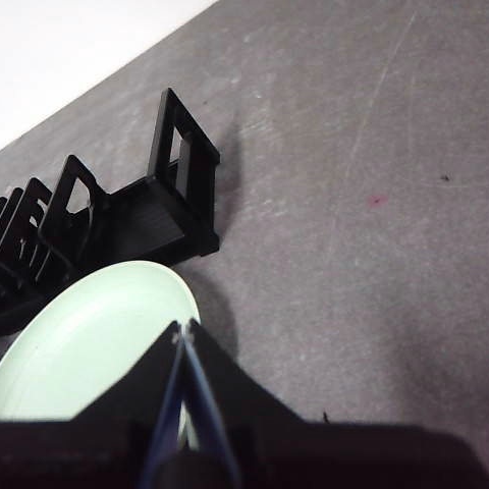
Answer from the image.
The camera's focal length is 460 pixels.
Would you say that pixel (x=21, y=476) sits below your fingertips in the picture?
Yes.

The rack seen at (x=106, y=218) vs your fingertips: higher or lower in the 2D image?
In the 2D image, the rack seen at (x=106, y=218) appears higher than the fingertips.

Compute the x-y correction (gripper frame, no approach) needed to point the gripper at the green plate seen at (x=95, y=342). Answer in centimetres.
Shift 6.5 cm to the left and 11.8 cm down.

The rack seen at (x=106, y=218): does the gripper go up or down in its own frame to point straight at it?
In the gripper's own frame, the vertical direction toward the rack seen at (x=106, y=218) is down.

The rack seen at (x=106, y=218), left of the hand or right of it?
Left, judging by the image.

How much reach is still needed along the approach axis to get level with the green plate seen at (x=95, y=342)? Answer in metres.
0.173 m ahead.

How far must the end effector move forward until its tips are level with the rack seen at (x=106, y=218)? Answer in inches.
Something like 12.0 in.

